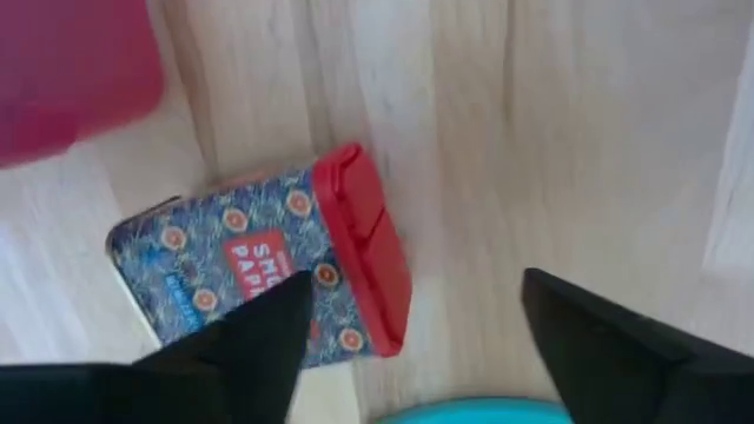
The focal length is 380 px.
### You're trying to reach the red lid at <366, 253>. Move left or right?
For the red lid at <366, 253>, it's left.

